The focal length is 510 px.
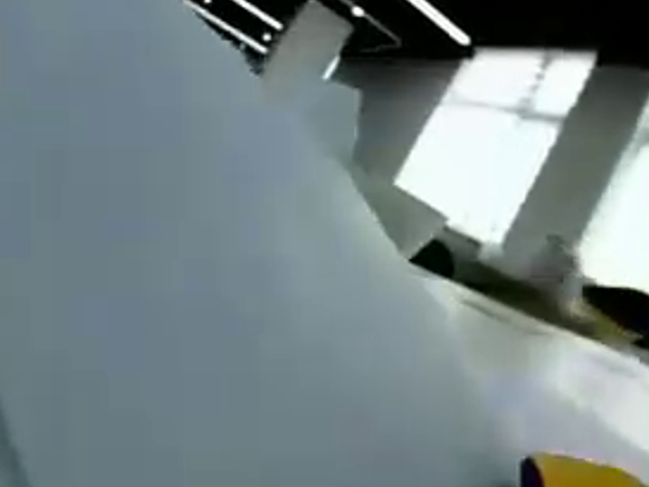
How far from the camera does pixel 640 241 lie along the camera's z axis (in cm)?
248.5

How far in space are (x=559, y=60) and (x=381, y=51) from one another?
3.417 meters

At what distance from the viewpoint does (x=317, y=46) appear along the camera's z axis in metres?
5.791

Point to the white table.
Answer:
(626, 400)

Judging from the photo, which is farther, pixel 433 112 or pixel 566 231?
pixel 433 112

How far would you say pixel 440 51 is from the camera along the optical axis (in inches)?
209.17

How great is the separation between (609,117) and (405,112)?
2.703 metres

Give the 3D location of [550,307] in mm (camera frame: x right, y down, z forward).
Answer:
(1150, 343, 2385)

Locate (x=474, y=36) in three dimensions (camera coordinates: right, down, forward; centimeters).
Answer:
(142.7, -211.7, 463.8)

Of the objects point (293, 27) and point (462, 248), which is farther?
point (293, 27)

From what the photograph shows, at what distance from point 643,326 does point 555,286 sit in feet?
7.880

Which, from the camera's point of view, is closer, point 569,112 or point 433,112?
point 569,112

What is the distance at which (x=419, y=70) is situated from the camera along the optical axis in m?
5.543

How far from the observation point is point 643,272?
240.4 cm

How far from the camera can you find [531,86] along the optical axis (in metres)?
3.794

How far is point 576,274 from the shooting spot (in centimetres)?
232.7

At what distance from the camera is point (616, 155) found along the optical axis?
9.257 feet

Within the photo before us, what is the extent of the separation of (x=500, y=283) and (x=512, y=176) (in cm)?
126.7
